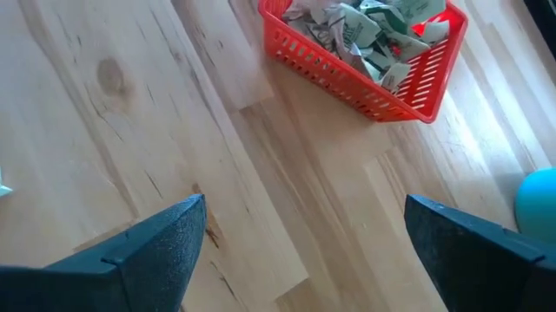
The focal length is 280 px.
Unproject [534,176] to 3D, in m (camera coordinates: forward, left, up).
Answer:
(0.291, -0.264, -0.020)

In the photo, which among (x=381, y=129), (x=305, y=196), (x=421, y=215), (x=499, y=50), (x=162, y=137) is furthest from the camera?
(x=499, y=50)

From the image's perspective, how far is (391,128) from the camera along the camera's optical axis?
0.872ft

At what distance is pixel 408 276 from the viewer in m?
0.245

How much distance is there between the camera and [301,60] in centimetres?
22.0

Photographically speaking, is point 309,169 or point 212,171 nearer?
point 212,171

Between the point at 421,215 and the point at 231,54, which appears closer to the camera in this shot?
the point at 421,215

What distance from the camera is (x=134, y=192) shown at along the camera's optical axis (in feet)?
0.642

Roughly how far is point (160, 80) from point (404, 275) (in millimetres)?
260

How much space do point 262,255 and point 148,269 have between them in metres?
0.154

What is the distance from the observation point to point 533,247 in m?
0.065

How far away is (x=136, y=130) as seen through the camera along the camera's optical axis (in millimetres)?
203

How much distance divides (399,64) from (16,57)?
269 mm

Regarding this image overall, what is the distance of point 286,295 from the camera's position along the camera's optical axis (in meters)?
0.214

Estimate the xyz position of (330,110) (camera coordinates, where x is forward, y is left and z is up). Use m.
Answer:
(0.251, -0.043, 0.042)

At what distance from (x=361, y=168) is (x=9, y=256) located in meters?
0.256

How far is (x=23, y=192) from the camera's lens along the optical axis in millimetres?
178
